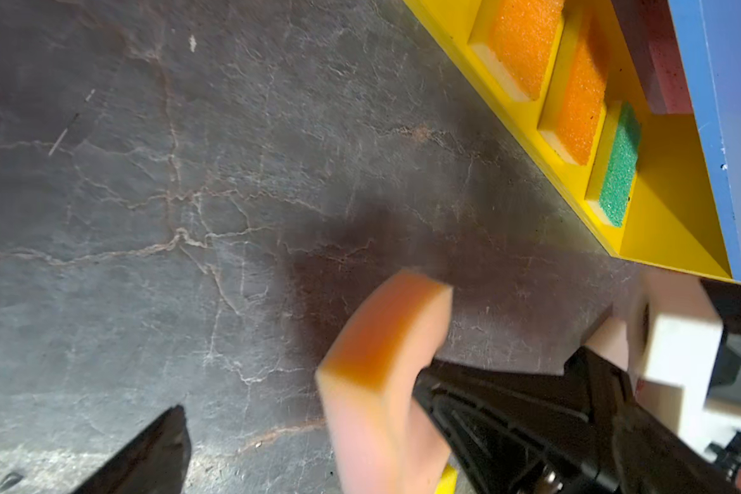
To make the pale pink sponge at pixel [391, 453] bump the orange sponge at pixel [518, 20] by a sideways shove, should the shove go leftward or rightward, as the camera sees it?
[a] rightward
[b] leftward
=> a
Which direction, as seen by the camera, would carry the green-topped sponge at pixel [611, 178] toward the pale pink sponge at pixel [391, 453] rather than away from it: right or left?
[a] left
[b] right
=> a
Does the right half of the photo contain more or less of the orange sponge at pixel [518, 20] than the left half?
[a] less
[b] more
=> b
Suppose the right side of the image were blacked out. Would the green-topped sponge at pixel [611, 178] be hidden?
[a] yes
[b] no
=> a
